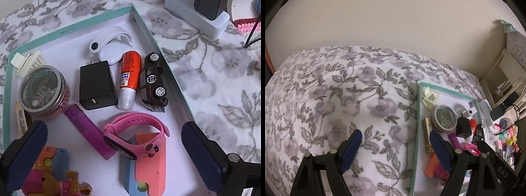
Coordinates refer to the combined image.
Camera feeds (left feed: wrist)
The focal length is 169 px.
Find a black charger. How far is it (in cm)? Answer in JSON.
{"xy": [97, 85], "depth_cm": 19.4}
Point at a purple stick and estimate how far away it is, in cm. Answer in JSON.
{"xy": [90, 130], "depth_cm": 18.6}
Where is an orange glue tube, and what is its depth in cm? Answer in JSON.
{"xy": [129, 80], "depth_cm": 19.8}
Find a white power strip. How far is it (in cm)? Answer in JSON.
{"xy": [192, 15], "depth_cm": 24.0}
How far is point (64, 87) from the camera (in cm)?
20.7
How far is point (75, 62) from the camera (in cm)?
25.5
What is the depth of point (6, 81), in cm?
22.9
